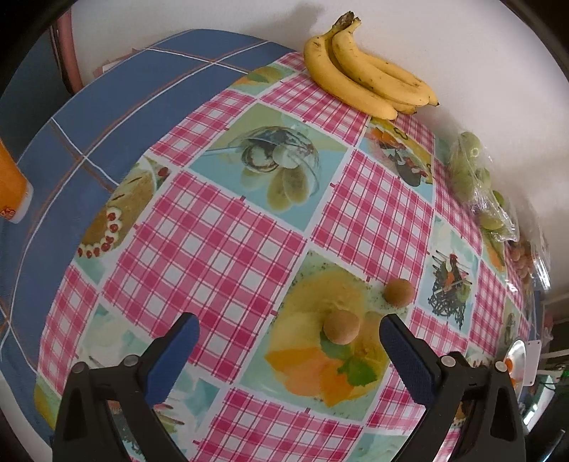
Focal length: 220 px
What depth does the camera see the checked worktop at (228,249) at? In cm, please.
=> Approx. 15.7 centimeters.
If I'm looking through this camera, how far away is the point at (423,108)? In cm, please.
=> Approx. 27.0 centimeters.
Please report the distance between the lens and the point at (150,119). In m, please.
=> Approx. 0.171 meters.
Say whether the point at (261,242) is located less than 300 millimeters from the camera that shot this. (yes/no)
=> Yes.
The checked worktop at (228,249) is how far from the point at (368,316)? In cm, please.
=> Approx. 12.5 centimeters.
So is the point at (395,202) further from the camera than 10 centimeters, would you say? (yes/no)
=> Yes.
